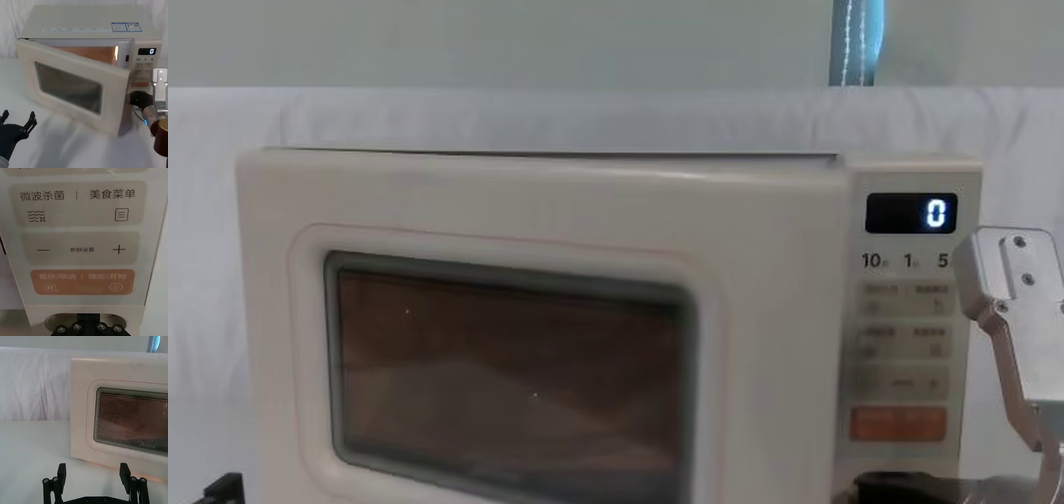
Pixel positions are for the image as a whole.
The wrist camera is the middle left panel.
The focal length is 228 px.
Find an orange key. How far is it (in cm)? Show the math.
Pixel: (82, 282)
Edges: (32, 282), (134, 282)
Apparent span = 134 - 32 = 102 px
Actual span ≈ 5.9 cm
Depth = focal length × actual span / apparent span = 228 × 5.9 / 102 = 13.2 cm
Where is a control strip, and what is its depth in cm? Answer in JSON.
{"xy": [76, 197], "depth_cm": 9.8}
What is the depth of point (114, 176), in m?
0.091
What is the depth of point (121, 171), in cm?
9.0
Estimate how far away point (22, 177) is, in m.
0.093
